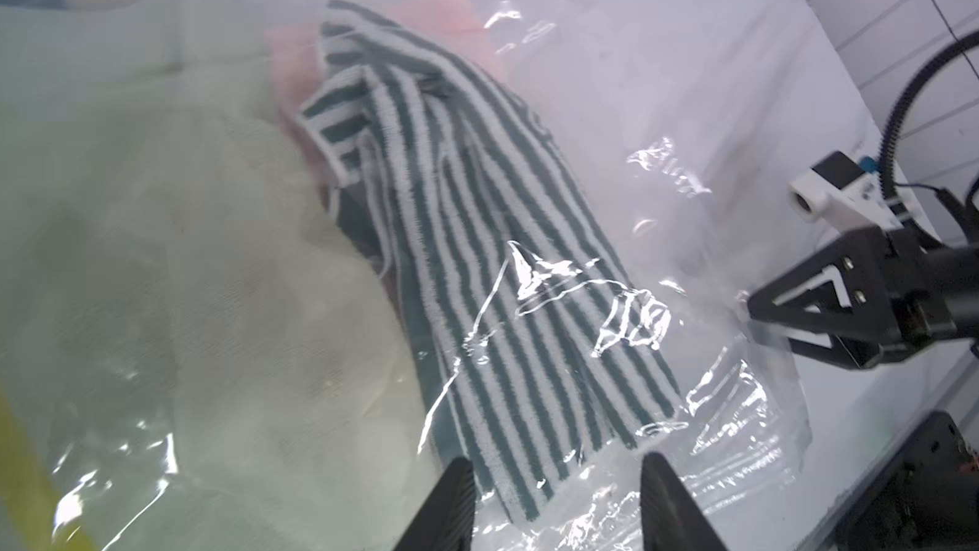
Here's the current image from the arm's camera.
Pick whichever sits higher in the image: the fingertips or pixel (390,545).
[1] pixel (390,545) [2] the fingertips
2
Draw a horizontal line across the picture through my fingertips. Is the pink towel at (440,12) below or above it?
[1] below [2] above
2
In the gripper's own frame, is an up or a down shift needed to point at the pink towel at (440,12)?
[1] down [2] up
2
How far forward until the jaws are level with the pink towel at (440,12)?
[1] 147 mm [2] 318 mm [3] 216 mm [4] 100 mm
2
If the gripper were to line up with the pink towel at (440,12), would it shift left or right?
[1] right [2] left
2
